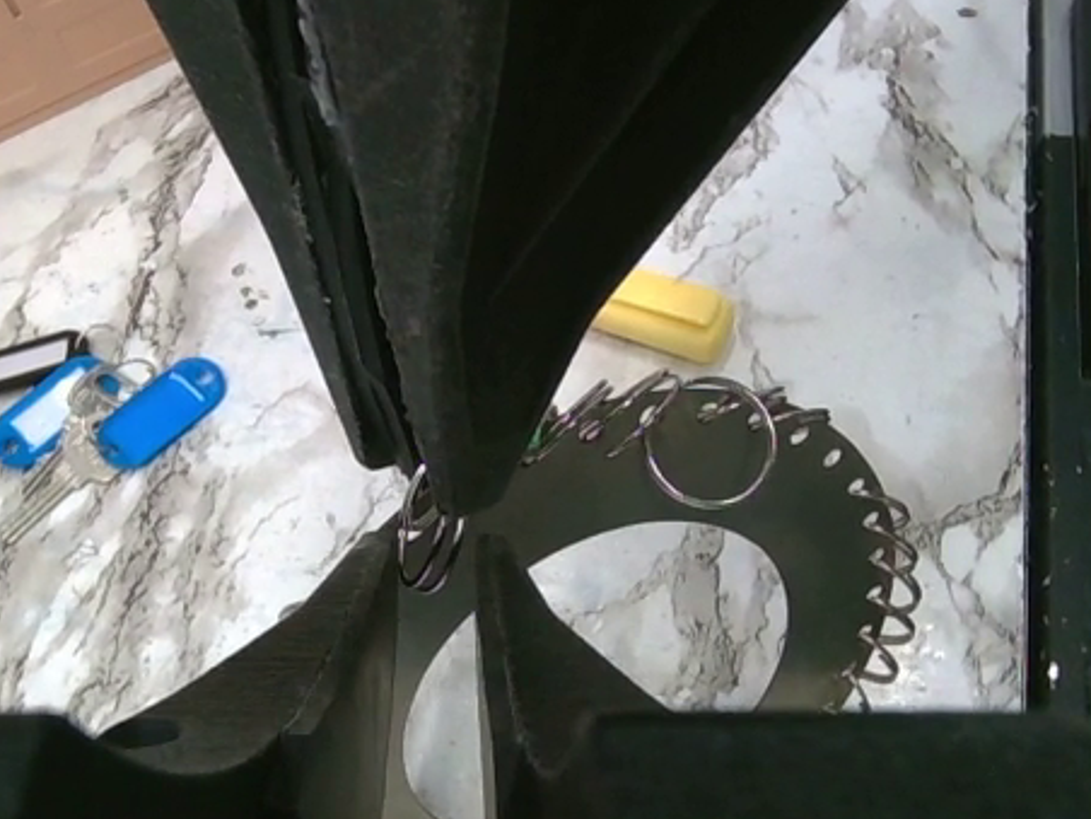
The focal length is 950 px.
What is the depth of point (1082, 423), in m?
0.282
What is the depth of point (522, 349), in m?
0.104
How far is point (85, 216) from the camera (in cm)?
38.4
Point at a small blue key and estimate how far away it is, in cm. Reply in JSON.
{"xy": [184, 395], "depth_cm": 32.1}
